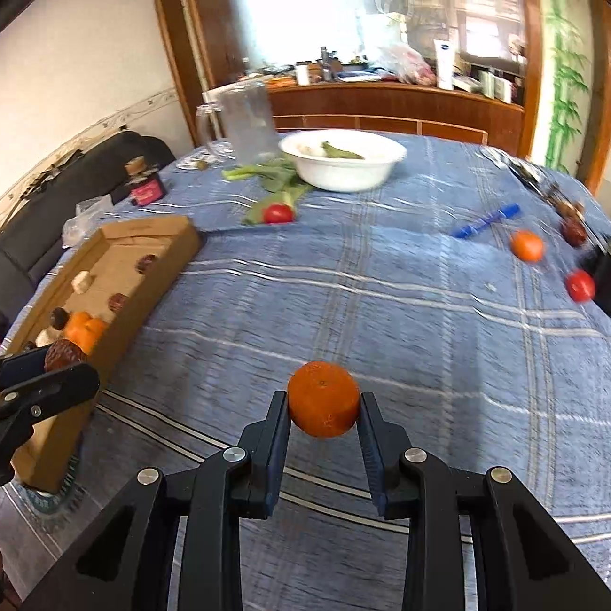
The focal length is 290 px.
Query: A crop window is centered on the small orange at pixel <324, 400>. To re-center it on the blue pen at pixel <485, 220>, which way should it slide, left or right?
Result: Right
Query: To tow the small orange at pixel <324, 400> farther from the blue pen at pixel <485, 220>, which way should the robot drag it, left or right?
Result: Left
